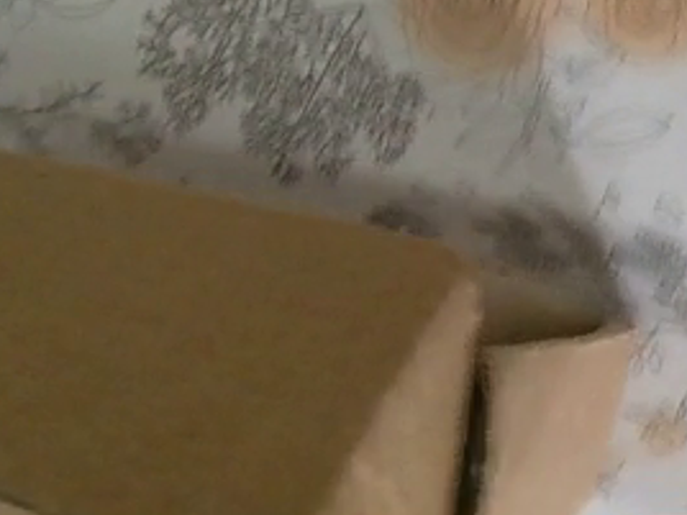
distance camera to the spot at [526, 178] - 231 millimeters
distance the spot at [390, 137] to the spot at [685, 375] - 89 millimeters
the spot at [685, 457] → the spot at [1, 131] length - 199 millimeters
farther from camera (the spot at [685, 457] vs the spot at [1, 131]) - the spot at [1, 131]
depth reading for the spot at [685, 375] - 217 millimeters
the spot at [670, 185] camera range - 218 millimeters
